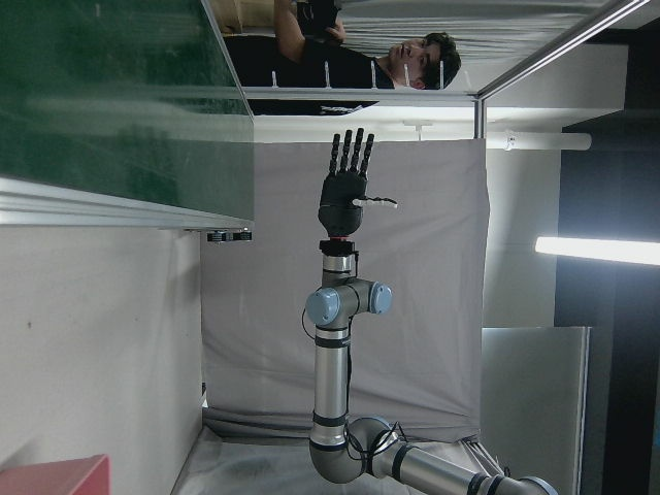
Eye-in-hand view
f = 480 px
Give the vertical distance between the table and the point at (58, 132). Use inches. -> Roughly 0.0 inches.
